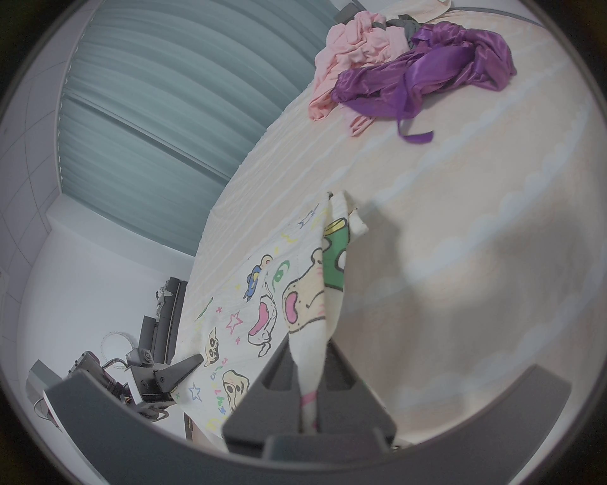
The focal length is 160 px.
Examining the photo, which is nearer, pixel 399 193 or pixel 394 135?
pixel 399 193

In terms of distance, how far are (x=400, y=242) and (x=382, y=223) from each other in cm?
2.5

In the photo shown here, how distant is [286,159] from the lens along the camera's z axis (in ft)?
1.219

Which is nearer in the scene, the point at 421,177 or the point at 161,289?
the point at 421,177

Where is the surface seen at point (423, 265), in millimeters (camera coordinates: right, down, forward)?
(82, 15, 97)

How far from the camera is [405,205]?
121 millimetres

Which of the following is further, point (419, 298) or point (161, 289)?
point (161, 289)

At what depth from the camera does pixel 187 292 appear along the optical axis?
81.1cm

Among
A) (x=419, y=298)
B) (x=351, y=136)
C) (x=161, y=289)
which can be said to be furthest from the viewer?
(x=161, y=289)

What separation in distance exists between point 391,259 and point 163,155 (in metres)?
1.888

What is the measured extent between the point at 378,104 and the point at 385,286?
9.29 inches

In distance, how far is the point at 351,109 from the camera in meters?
0.211

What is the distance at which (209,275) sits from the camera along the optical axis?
52.1 centimetres

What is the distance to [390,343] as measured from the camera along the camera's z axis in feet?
0.303

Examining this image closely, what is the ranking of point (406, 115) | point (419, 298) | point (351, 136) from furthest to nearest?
point (351, 136) → point (406, 115) → point (419, 298)

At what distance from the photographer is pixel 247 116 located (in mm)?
1060

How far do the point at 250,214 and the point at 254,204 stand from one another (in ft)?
0.091

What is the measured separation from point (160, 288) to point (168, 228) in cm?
94.9

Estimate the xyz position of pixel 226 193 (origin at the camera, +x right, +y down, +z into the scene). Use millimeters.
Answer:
(-502, -324, 991)

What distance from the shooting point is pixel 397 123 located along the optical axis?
5.59 inches

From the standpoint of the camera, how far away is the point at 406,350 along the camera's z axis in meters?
0.083

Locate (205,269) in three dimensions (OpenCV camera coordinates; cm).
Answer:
(-40.6, 10.7, 61.3)

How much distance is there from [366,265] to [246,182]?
632 mm
